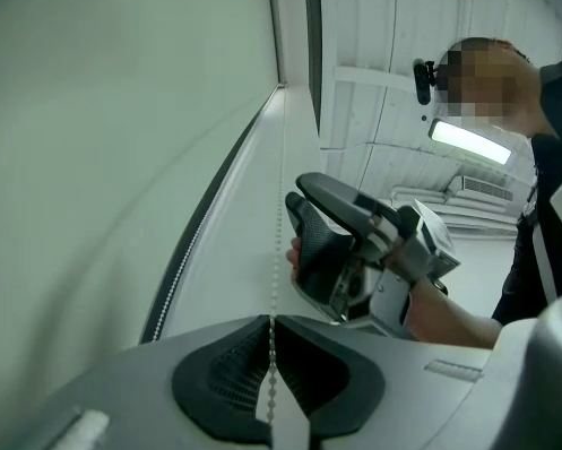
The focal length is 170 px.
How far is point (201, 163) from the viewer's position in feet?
0.92

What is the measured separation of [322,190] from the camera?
0.15 metres

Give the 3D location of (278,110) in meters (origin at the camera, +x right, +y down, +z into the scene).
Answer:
(-0.002, -0.495, 0.663)

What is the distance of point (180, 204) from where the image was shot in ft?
0.77

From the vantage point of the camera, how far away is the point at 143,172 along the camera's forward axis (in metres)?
0.16

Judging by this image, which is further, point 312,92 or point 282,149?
point 312,92

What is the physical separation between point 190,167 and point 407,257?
0.996 feet

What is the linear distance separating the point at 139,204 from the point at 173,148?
96 mm

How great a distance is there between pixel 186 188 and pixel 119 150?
125 mm

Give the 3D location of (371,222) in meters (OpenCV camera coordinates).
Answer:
(0.080, -0.003, 0.143)

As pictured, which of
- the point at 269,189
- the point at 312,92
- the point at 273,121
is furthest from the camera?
the point at 312,92

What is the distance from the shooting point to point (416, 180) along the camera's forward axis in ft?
5.58

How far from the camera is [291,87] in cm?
97.2

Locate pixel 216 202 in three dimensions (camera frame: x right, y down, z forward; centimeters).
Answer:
(-13.2, -4.6, 33.4)

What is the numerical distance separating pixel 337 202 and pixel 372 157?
1857mm

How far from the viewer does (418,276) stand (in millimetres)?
118

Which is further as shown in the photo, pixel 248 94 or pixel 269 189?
pixel 248 94

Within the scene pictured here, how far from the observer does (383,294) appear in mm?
112

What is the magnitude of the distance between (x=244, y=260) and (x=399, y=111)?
71.94 inches

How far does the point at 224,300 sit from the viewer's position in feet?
0.69

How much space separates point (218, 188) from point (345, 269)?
305mm

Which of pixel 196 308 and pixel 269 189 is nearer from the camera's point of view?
pixel 196 308

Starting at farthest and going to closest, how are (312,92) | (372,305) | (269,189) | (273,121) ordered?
(312,92)
(273,121)
(269,189)
(372,305)
